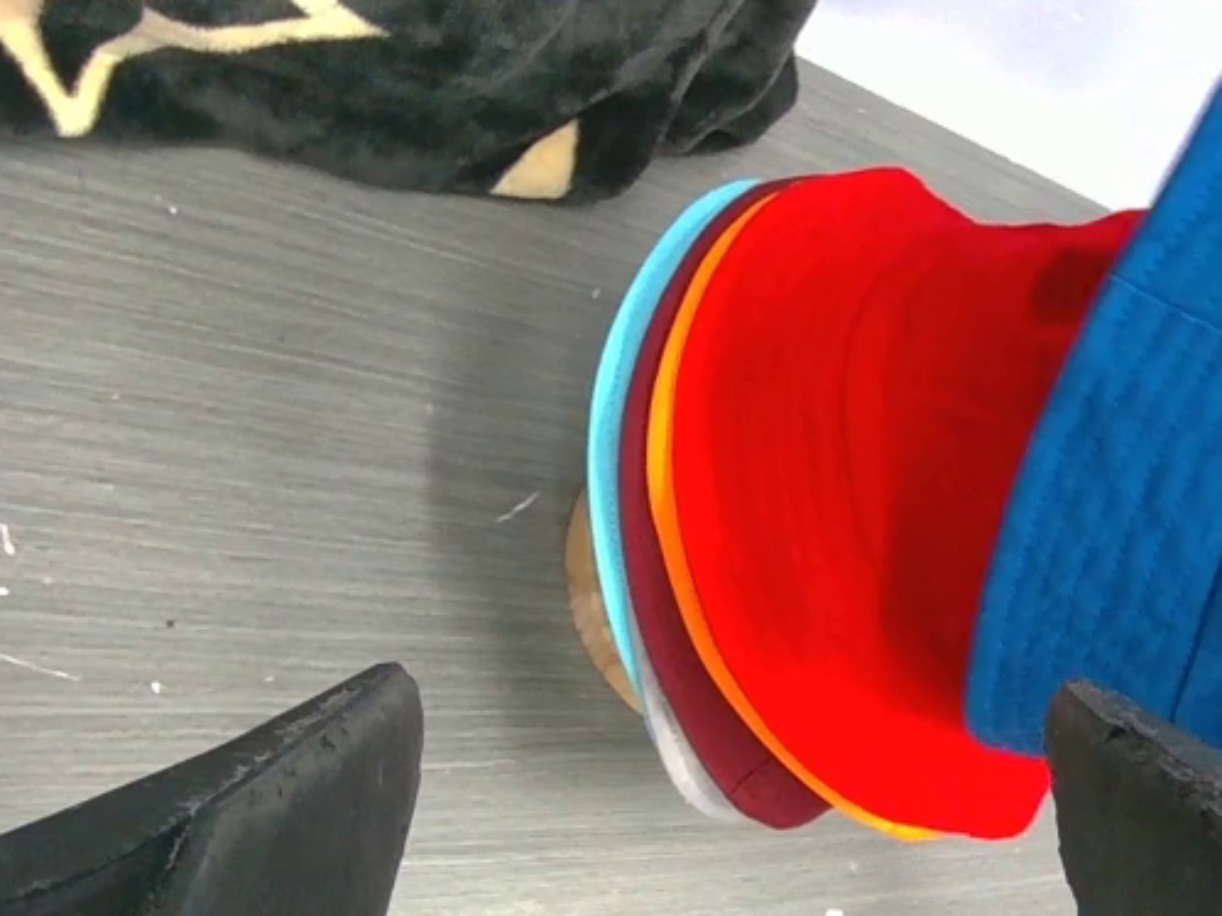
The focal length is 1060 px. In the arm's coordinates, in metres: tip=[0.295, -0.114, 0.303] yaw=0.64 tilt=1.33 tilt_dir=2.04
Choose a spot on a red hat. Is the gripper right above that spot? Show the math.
Red hat: pixel (858, 466)
Where the gripper would land: (261, 883)
Error right in the image ≈ 0.102 m
Error up in the image ≈ 0.106 m
Image right, in the arm's axes = (cos(yaw), sin(yaw)) = (cos(0.64), sin(0.64)) = (0.802, 0.597)
Image up, in the arm's axes = (-sin(yaw), cos(yaw)) = (-0.597, 0.802)
Move = error right × image right + error up × image up = 0.102 × (0.802, 0.597) + 0.106 × (-0.597, 0.802) = (0.019, 0.146) m
Target = tip + move = (0.295, -0.114) + (0.019, 0.146) = (0.314, 0.032) m
Length of the move = √(0.019² + 0.146²) = 0.147 m
Lined up (within 0.02 m)? 0.147 ≥ 0.02, so no
